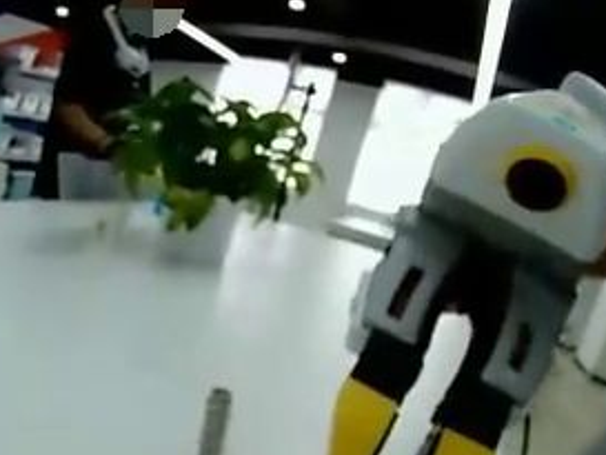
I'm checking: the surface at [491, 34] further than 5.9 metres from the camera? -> No
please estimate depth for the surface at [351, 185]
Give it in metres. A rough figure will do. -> 5.02 metres
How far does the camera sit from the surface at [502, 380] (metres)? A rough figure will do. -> 0.15 metres
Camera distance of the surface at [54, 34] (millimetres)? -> 4413 millimetres
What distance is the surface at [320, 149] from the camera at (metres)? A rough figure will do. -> 5.12 metres
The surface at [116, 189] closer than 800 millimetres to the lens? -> No
